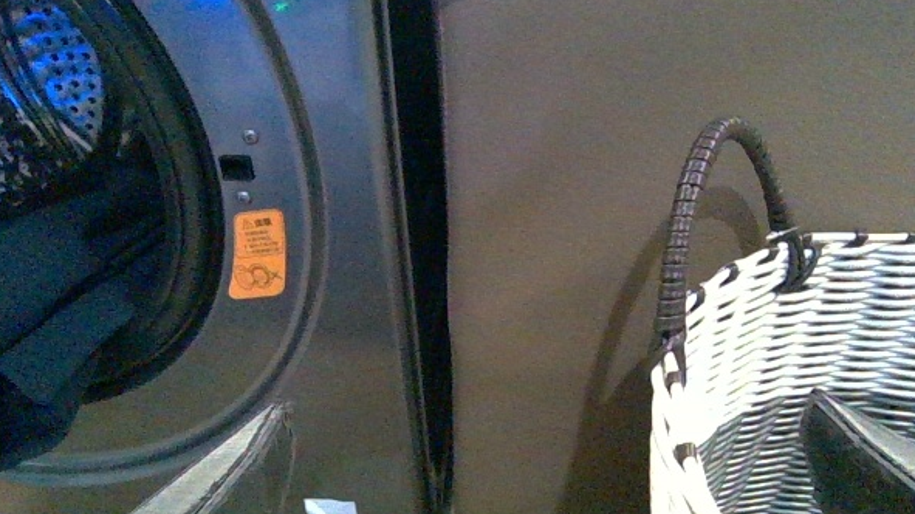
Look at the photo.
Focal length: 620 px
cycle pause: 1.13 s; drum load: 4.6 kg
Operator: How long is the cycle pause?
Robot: The cycle pause is 1.13 s.
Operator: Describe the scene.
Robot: A front-loading washing machine or dryer stands open on the left, with dark fabric hanging out of its drum and an orange warning sticker beside the opening. To the right is a plain greyish-brown surface with a white and dark woven basket in front of it. Two gripper fingers reach in from the bottom of the view.
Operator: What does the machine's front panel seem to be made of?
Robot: It looks like smooth grey metal or metallic-finish plastic.
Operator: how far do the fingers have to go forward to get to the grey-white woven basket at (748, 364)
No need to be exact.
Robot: 18cm.
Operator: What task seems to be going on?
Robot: The robot seems to be doing laundry, probably moving fabric between the machine and the basket.
